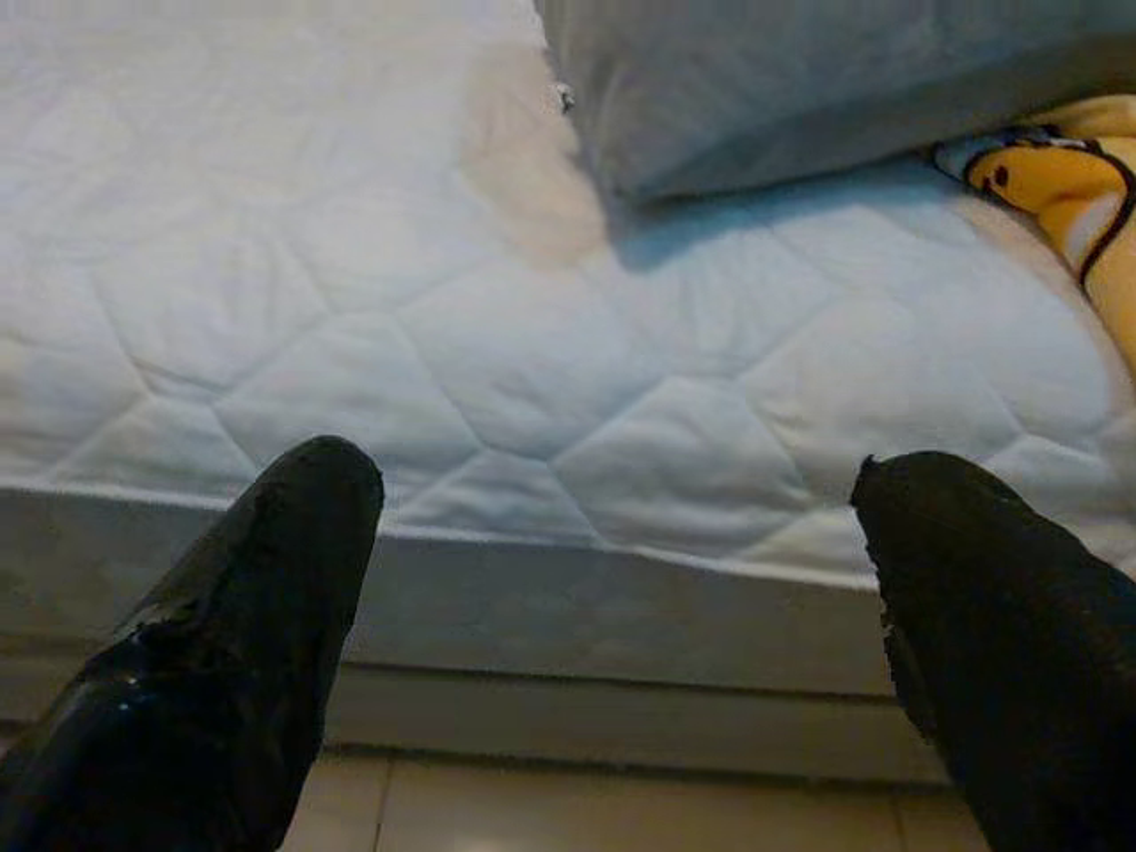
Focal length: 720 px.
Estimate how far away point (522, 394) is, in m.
0.358
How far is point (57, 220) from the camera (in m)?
0.405
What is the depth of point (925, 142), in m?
0.402
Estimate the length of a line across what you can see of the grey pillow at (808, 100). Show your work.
Actual size ≈ 27.1 cm
Edges: (575, 100), (1067, 100)
Size in the image = 1067 − 575 = 492 px
